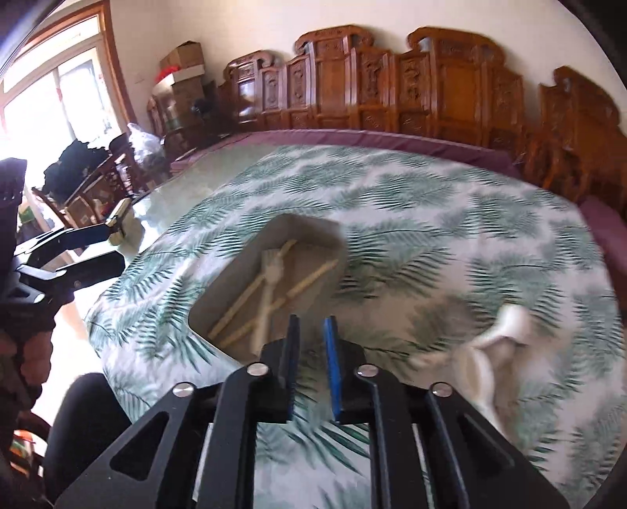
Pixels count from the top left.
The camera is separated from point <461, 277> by 27.7 centimeters.
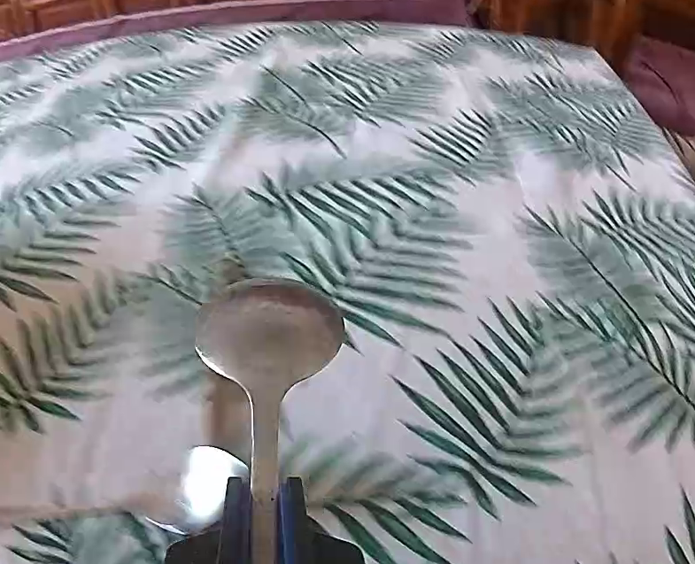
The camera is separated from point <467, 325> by 24.8 centimeters.
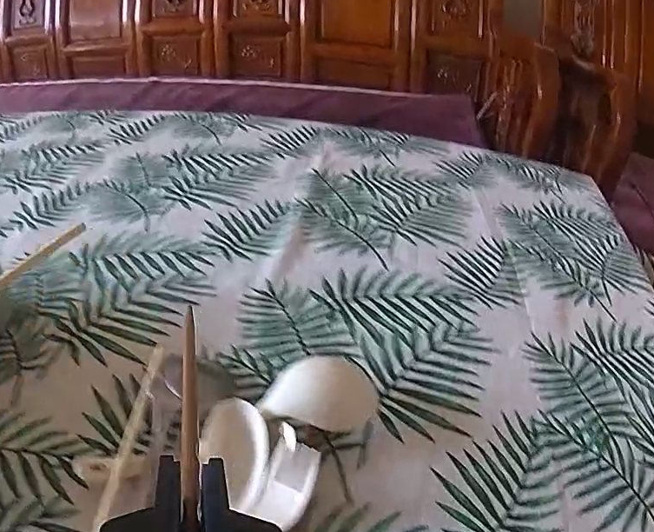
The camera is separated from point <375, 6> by 118.6 centimeters.
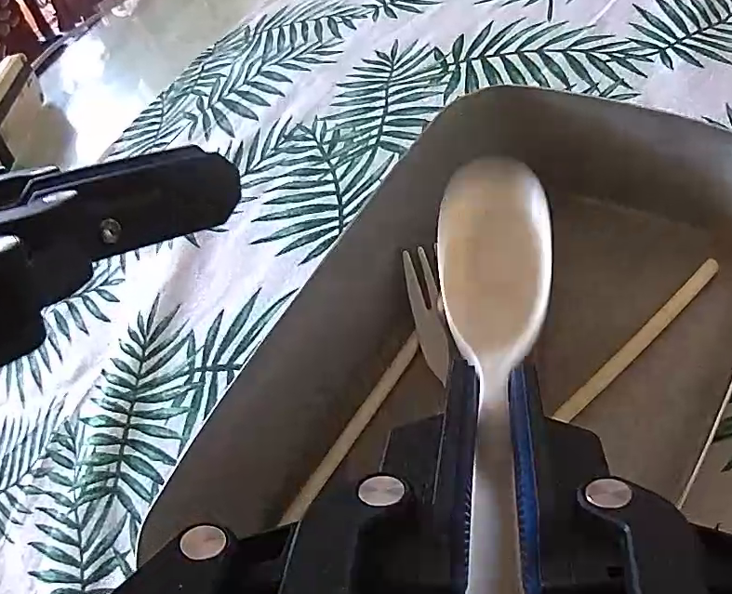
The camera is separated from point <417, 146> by 18.9 centimeters.
